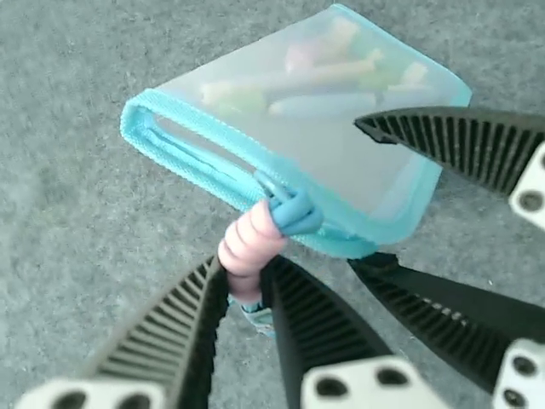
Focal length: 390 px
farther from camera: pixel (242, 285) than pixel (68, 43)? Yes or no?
no
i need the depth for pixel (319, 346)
Its depth is about 0.086 meters.
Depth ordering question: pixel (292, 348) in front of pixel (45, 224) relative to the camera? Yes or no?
yes
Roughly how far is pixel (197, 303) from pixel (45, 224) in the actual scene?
The distance is about 0.212 meters.
